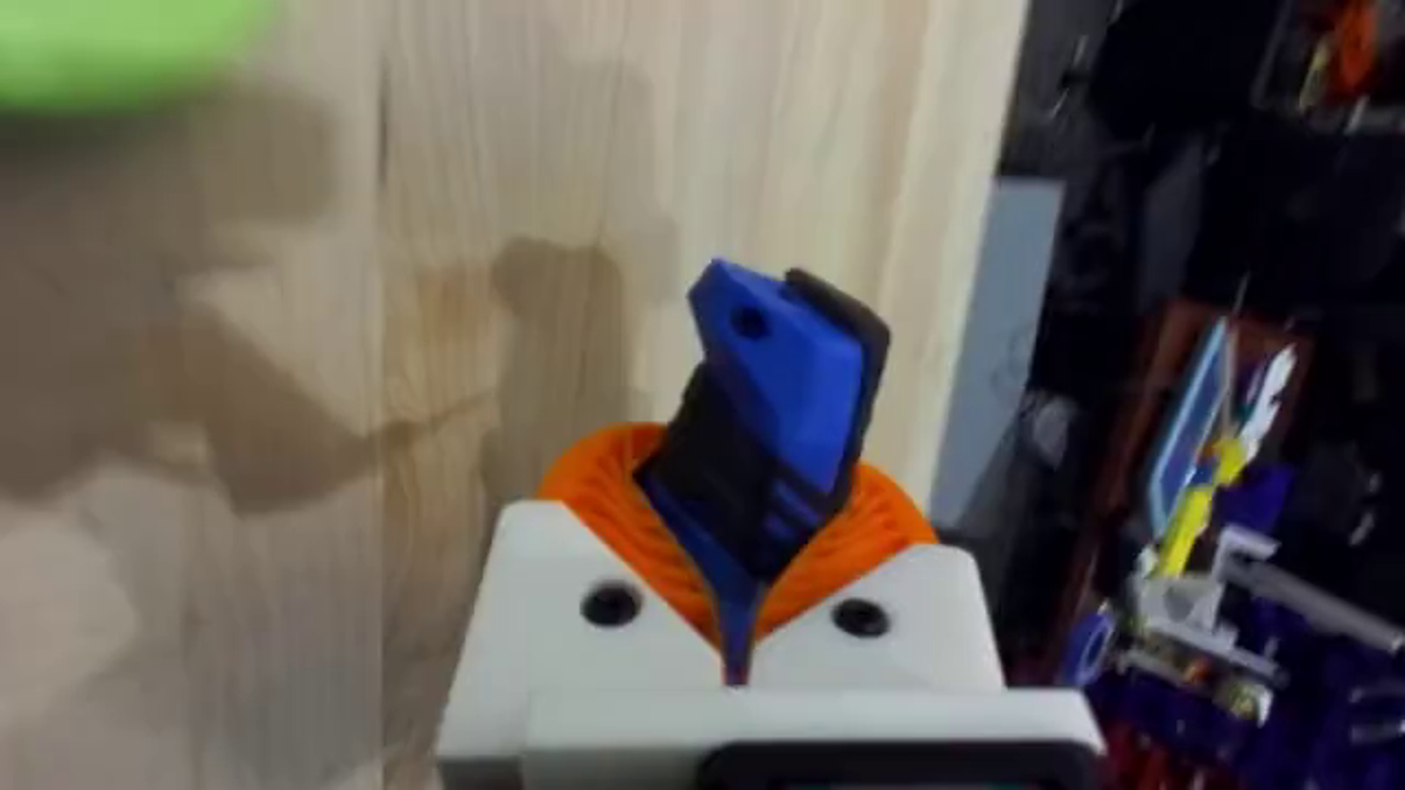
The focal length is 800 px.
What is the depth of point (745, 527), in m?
0.165
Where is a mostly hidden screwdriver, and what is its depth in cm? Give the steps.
Pixel: (769, 429)
Endpoints: (660, 446), (847, 502)
Size in pixels = √((847 − 660)² + (502 − 446)²) = 195 px
Actual size ≈ 4.2 cm
Depth = focal length × actual size ÷ size in pixels = 800 × 4.2 ÷ 195 = 17.2 cm
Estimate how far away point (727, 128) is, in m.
0.270
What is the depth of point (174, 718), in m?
0.189
